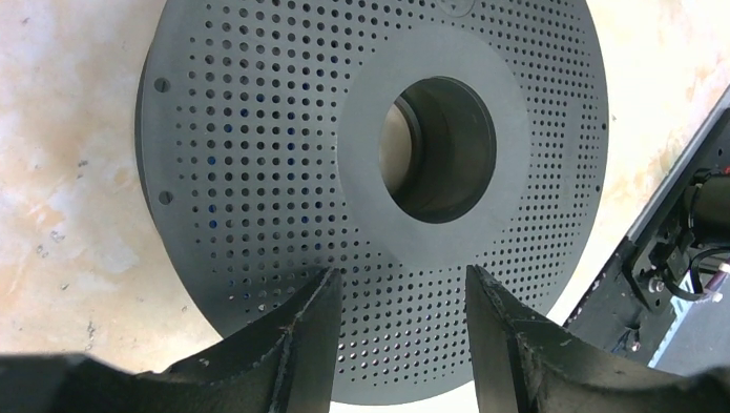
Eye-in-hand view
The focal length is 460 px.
The distance from the camera to the surface at (122, 217) is 185 mm.
Measured from the camera, the surface at (641, 405) is 40 mm away.
Between the surface at (261, 262) and the surface at (82, 309), the object deeper in the scene is the surface at (82, 309).
The distance between the camera and the surface at (560, 144) comes out to 199 mm.
By my estimate, the surface at (76, 32) is 171 mm from the camera.
Along the camera's viewing axis, the surface at (498, 235) is 187 mm out.
Measured in 3D, the distance from the surface at (498, 235) to the surface at (261, 262) is 99 mm.
